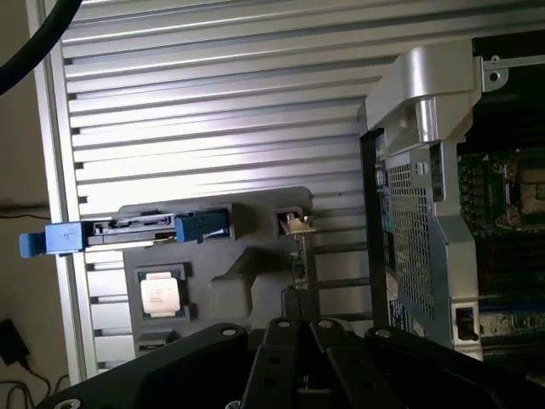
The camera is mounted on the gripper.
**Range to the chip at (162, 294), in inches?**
14.4 in.

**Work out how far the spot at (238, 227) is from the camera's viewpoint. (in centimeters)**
34.9 cm.

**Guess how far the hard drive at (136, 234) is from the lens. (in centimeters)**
22.5 cm.

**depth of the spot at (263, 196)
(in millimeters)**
371 mm.

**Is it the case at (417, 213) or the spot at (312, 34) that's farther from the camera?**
The spot at (312, 34).

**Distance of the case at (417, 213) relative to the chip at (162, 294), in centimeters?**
27.4 cm.

